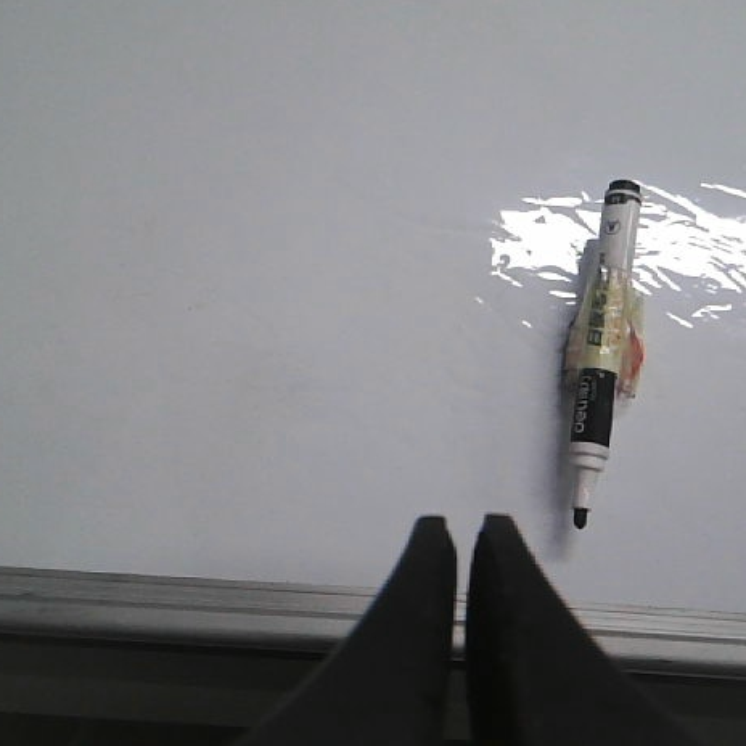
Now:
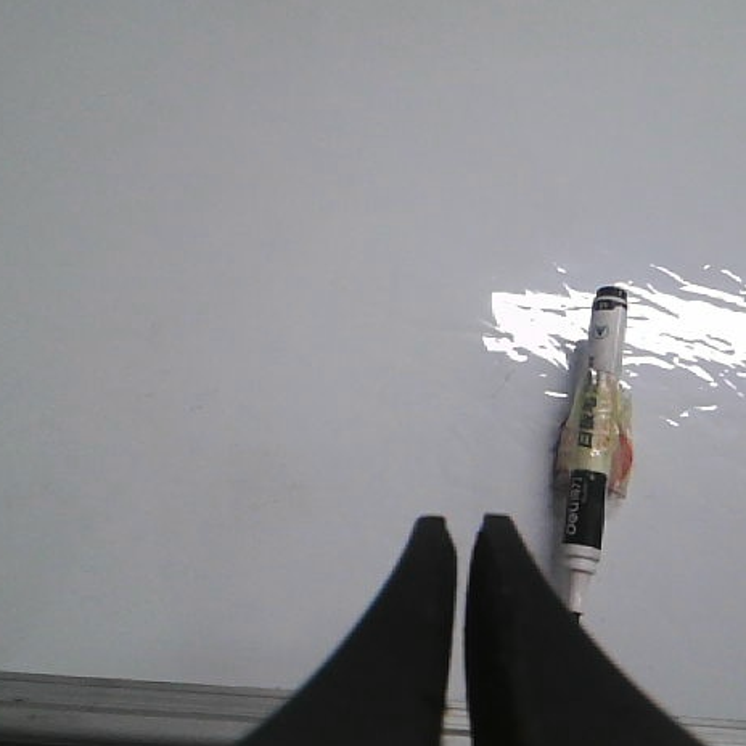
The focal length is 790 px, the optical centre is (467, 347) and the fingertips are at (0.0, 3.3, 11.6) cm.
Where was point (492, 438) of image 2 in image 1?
[499, 337]
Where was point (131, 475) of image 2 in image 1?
[130, 374]
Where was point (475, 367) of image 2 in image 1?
[480, 266]
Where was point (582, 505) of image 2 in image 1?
[591, 403]
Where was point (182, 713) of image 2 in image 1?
[191, 606]
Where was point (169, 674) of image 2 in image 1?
[176, 568]
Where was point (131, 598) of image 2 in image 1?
[135, 496]
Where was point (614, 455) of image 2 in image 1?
[624, 354]
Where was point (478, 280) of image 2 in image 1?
[483, 178]
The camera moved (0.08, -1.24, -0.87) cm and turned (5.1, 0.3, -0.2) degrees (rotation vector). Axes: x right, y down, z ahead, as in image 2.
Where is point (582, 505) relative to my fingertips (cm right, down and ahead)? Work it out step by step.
Match in image 1: (591, 403)
Lens distortion: small
Corrected for the turn = (591, 403) rotated by (-5.1, -0.3, 0.2) degrees = (588, 475)
Shift in y = 475 - 505 = -30 px
Pixels from centre = 475 - 347 = 128 px
Depth = (focal length · move down - pixels from centre · move ahead) / shift = (790 · (-1.24) - 128 · (-0.87)) / (-30) = (-979.6 - (-111.36)) / (-30) = -868.24 / (-30) = 28.9 cm
Right of the camera = (x - centre x) · depth / focal length = (582 - 467) · 28.9 / 790 = 4.2 cm
Down from the camera = (y - centre y) · depth / focal length = (505 - 347) · 28.9 / 790 = 5.8 cm
Offset = (right, down, depth) - fingertips = (4.2, 5.8, 28.9) - (0.0, 3.3, 11.6) = (4.2, 2.5, 17.3) cm
Would the fingertips close on that exact spot? no
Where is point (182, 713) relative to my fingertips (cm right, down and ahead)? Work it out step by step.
Match in image 1: (191, 606)
Lens distortion: small, but the parallax is too slight for a reliable depth
Depth by eye ≈ 27.2 cm
Right of the camera ≈ -9.7 cm
Down from the camera ≈ 12.4 cm
Offset = (right, down, depth) - fingertips = (-9.7, 12.4, 27.2) - (0.0, 3.3, 11.6) = (-9.7, 9.1, 15.6) cm
Would the fingertips close on that exact spot? no
